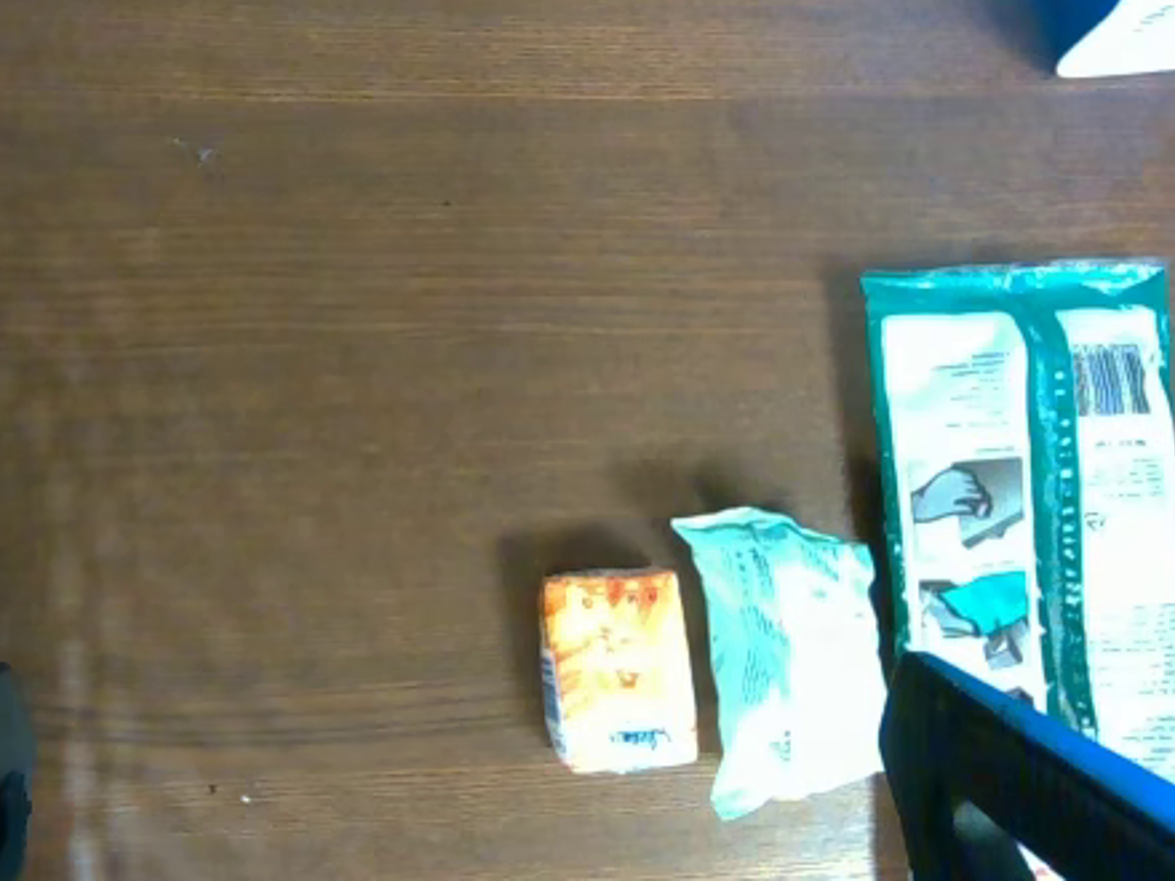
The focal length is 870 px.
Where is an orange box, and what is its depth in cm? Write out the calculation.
Pixel: (615, 655)
Edges: (609, 573), (625, 770)
Size in the image = √((625 - 609)² + (770 - 573)²) = 198 px
True size ≈ 7.7 cm
Depth = focal length · true size / size in the image = 870 · 7.7 / 198 = 33.8 cm
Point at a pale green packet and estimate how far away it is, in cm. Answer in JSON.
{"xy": [1021, 348], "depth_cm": 36.3}
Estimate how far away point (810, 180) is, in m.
0.381
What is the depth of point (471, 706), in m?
0.356
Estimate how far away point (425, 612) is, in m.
0.358
